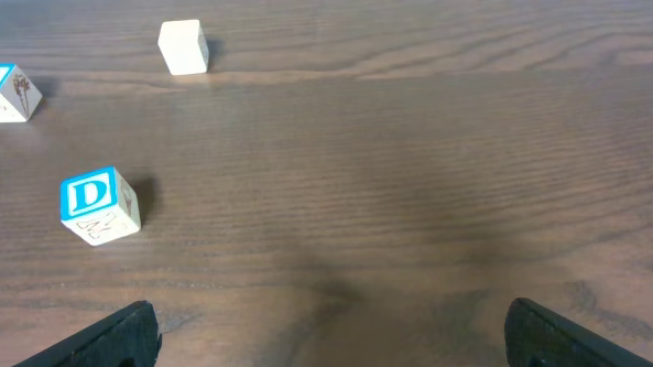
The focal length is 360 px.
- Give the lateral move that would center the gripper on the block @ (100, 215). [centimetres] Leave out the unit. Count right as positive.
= -12.4
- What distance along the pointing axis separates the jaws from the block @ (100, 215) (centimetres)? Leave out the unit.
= 10.0
